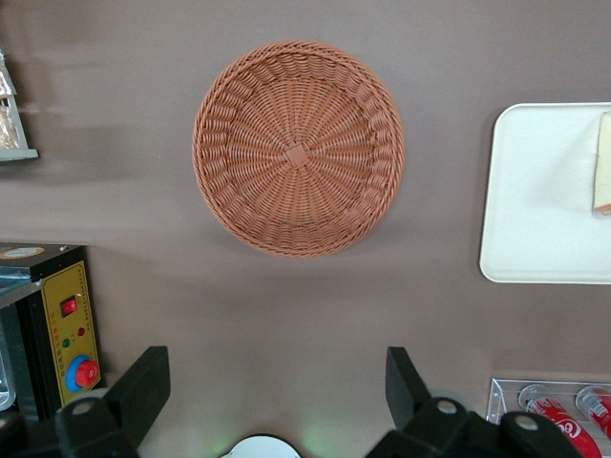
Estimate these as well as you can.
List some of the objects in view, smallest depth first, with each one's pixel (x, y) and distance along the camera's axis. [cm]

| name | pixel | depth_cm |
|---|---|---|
| round wicker basket | [298, 146] | 54.6 |
| white rectangular tray | [540, 225] | 55.6 |
| black and yellow machine | [49, 344] | 56.1 |
| white rack | [25, 152] | 56.8 |
| red soda can | [537, 399] | 61.1 |

